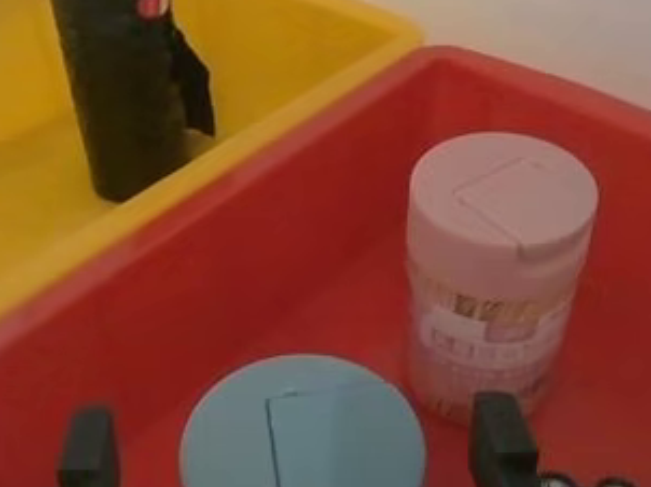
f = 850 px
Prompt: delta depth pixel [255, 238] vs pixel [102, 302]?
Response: 4 centimetres

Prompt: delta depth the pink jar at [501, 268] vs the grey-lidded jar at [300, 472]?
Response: 5 centimetres

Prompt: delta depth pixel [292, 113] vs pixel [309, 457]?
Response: 11 centimetres

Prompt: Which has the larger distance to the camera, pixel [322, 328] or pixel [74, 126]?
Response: Pixel [74, 126]

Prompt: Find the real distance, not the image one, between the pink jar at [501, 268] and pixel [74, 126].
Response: 25 centimetres

